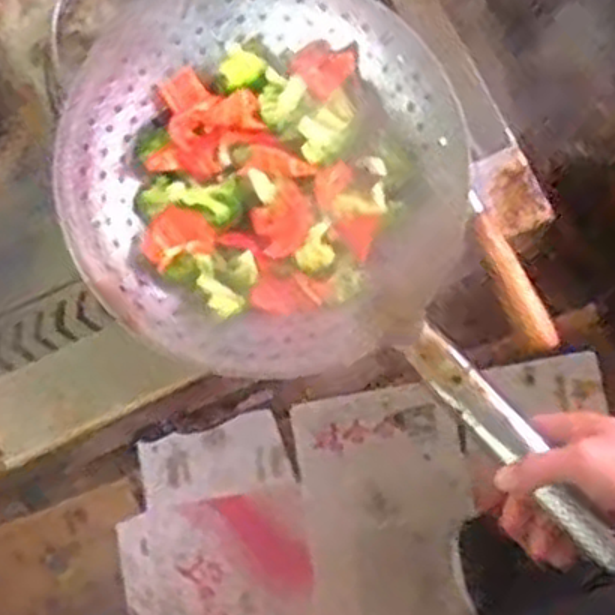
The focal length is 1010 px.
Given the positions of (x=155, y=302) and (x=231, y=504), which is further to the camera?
(x=231, y=504)

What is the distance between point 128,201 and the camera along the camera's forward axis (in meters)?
0.760

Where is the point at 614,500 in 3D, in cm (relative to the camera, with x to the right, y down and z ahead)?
(19.3, 12.1, 62.8)

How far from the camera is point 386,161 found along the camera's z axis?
29.40 inches

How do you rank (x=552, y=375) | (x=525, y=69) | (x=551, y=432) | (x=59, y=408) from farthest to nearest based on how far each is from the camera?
(x=552, y=375) → (x=525, y=69) → (x=59, y=408) → (x=551, y=432)

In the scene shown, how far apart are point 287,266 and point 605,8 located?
2.135 feet

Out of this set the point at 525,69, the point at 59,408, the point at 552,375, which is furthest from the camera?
the point at 552,375

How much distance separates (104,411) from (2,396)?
2.98 inches

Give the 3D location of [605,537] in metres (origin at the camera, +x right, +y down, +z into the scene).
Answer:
(0.197, 0.152, 0.663)

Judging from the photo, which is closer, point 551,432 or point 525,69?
point 551,432

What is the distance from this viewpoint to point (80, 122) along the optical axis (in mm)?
730

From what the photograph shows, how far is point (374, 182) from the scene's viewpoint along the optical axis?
2.458 feet

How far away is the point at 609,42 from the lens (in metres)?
1.193

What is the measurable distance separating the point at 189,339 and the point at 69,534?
0.862 meters

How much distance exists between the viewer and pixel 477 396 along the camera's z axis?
27.68 inches

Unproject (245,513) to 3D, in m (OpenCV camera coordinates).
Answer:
(-0.091, 0.303, 1.509)

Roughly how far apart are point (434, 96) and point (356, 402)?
2.622 ft

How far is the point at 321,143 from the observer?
0.743 m

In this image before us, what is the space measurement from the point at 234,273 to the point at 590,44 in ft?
2.265

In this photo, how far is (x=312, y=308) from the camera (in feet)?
2.464

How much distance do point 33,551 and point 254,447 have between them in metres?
0.348

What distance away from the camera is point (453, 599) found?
145.2 cm

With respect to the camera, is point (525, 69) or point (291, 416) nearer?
point (525, 69)
